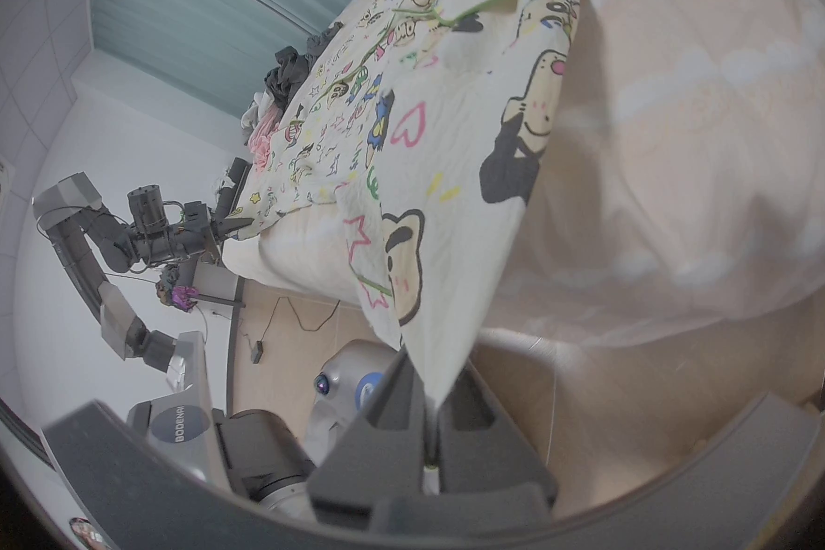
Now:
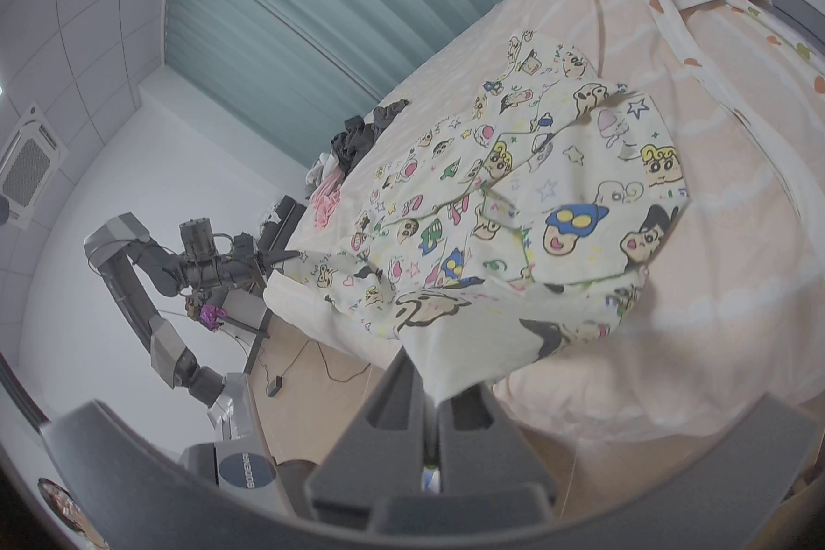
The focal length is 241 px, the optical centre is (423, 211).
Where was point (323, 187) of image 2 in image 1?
[260, 128]
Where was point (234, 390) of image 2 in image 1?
[185, 349]
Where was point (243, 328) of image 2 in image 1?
[218, 303]
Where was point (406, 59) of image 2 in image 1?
out of view
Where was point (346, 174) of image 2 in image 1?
[284, 110]
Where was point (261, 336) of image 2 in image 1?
[238, 307]
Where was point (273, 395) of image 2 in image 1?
[257, 361]
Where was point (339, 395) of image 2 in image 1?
[314, 345]
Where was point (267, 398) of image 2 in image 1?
[253, 365]
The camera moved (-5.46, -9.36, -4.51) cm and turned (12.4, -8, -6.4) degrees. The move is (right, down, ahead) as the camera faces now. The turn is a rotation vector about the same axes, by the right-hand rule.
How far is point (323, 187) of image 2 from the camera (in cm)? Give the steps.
In image 1: (260, 128)
Lens distortion: too large to triangulate
Estimated depth ≈ 95.9 cm
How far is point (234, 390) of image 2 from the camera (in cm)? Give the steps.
In image 1: (185, 349)
Lens distortion: too large to triangulate
Estimated depth ≈ 35.3 cm
